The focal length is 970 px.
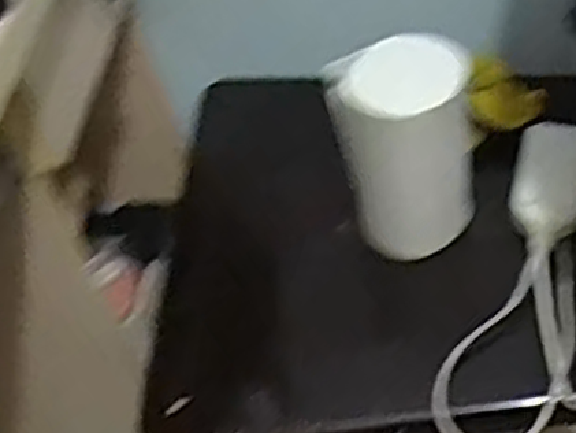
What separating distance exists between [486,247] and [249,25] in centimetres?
32.1

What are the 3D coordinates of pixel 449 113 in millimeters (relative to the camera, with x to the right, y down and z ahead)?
(119, -76, 705)

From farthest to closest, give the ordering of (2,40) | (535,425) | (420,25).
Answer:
(420,25), (535,425), (2,40)

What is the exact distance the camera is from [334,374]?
3.253ft

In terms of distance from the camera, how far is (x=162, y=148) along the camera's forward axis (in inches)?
38.46

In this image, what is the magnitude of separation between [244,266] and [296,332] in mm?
86

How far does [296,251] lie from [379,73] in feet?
1.02

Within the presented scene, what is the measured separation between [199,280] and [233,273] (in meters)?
0.04

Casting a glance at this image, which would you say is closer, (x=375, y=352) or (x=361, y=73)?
(x=361, y=73)

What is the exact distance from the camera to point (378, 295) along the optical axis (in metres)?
0.96

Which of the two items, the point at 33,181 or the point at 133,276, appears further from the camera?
the point at 133,276

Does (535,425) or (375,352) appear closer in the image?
(535,425)

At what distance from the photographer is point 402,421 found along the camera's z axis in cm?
68.1

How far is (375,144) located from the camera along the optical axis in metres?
0.72

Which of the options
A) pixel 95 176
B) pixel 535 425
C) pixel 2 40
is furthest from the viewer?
pixel 95 176

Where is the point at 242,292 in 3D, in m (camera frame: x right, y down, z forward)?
(-0.046, 0.078, 0.999)

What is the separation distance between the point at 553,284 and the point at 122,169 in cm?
47.0

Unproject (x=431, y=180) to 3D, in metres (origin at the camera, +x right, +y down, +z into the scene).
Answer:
(0.110, -0.028, 0.736)

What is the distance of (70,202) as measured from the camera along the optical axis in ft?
3.20

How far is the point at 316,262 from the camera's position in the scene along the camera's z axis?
0.97 m

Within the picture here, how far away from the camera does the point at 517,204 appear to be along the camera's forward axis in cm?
76.6

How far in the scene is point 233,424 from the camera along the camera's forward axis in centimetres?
100.9

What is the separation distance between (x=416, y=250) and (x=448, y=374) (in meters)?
0.13
